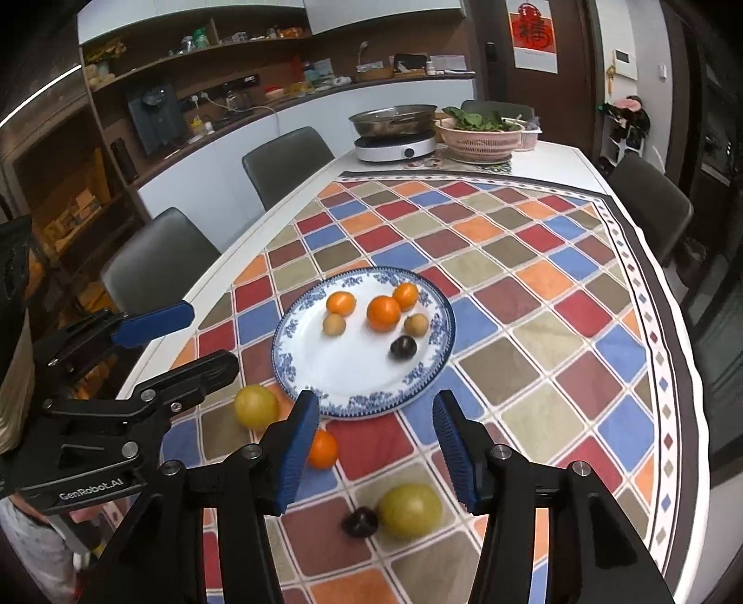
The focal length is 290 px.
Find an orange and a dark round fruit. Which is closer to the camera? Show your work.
Orange: at (383, 311), depth: about 31.2 cm
Dark round fruit: at (362, 523), depth: about 18.4 cm
Depths: 18.4 < 31.2
Closer to the camera: dark round fruit
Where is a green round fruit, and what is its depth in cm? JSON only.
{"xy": [408, 510], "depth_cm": 17.0}
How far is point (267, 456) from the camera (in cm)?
7.7
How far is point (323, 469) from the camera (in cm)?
23.9
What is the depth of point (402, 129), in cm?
64.1
